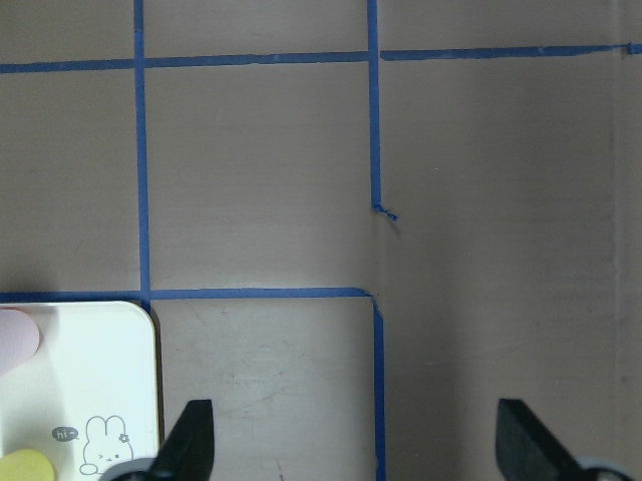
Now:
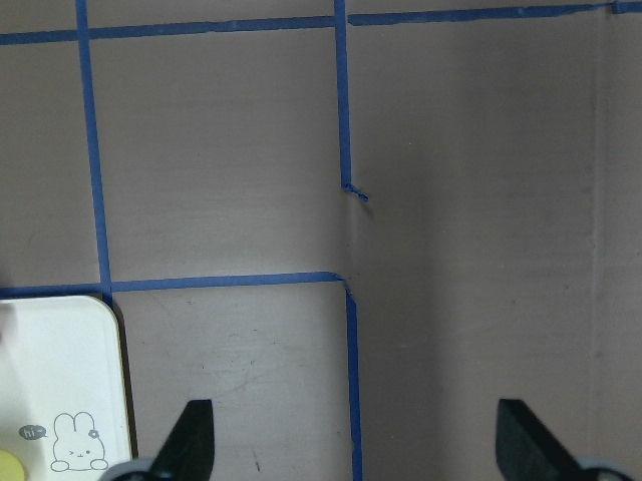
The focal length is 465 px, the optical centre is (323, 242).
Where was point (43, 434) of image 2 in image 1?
[75, 436]
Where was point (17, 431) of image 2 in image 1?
[50, 432]
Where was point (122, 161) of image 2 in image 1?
[169, 178]
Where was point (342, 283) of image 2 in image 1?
[370, 298]
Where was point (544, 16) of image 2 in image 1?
[564, 54]
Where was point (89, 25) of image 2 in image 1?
[145, 55]
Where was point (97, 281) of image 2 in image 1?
[137, 288]
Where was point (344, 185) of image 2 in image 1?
[374, 206]
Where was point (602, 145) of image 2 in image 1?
[621, 174]
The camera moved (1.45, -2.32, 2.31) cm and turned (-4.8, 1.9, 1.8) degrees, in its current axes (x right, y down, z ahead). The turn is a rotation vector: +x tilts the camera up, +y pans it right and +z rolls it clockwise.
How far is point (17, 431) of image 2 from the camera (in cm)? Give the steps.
Same point in image 1: (50, 432)
Lens distortion: small
With the camera's turn undone = (50, 432) rotated by (4.8, -1.9, -1.8) degrees = (43, 400)
Disparity in y = 400 - 431 = -31 px
Pixels from centre = 400 - 242 = 158 px
Depth = (focal length * move down - pixels from centre * move ahead) / disparity = (465 * (-2.32) - 158 * 2.31) / (-31) = (-1078.8 - 364.98) / (-31) = -1443.78 / (-31) = 46.6 cm
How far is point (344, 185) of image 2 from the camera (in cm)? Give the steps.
Same point in image 1: (374, 206)
Lens distortion: small
With the camera's turn undone = (374, 206) rotated by (4.8, -1.9, -1.8) degrees = (357, 165)
Disparity in y = 165 - 185 = -20 px
Pixels from centre = 165 - 242 = -77 px
Depth = (focal length * move down - pixels from centre * move ahead) / disparity = (465 * (-2.32) - (-77) * 2.31) / (-20) = (-1078.8 - (-177.87)) / (-20) = -900.93 / (-20) = 45.0 cm
